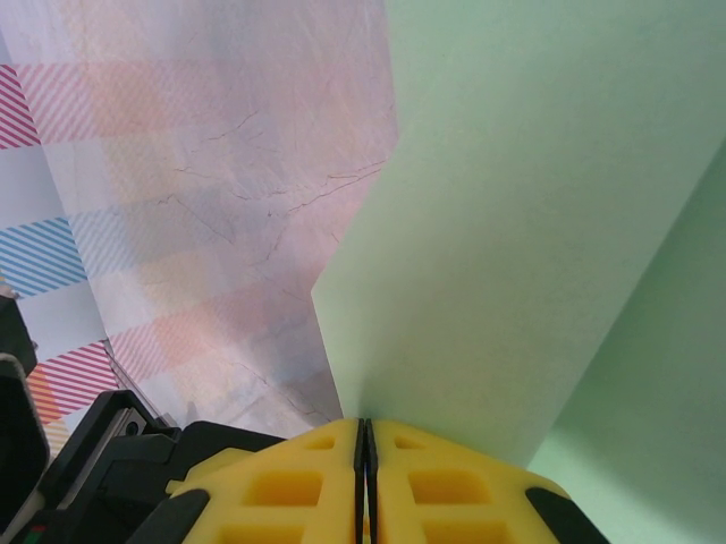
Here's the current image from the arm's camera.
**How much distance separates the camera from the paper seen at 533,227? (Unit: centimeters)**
approx. 7.5 centimeters

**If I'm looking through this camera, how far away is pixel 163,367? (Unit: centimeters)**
approx. 36.5 centimeters

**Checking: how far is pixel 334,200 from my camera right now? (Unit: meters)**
approx. 0.126 meters

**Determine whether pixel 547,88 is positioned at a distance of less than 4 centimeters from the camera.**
no

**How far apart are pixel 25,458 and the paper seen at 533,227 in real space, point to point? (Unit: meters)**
approx. 0.111 meters

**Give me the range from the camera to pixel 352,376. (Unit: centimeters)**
approx. 10.5 centimeters

